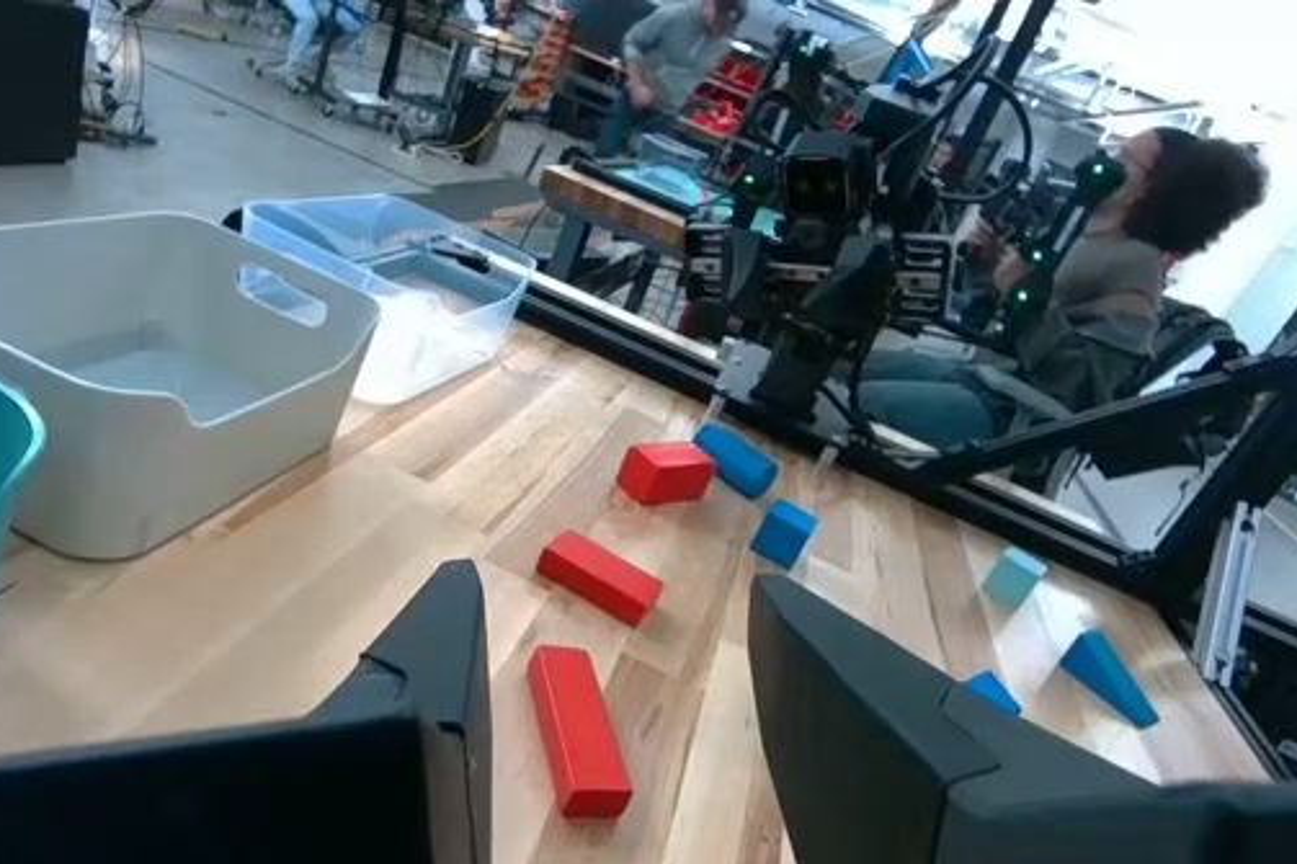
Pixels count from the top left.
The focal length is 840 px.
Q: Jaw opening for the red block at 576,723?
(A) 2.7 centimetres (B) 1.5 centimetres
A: (A) 2.7 centimetres
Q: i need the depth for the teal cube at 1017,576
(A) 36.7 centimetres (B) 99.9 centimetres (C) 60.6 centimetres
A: (C) 60.6 centimetres
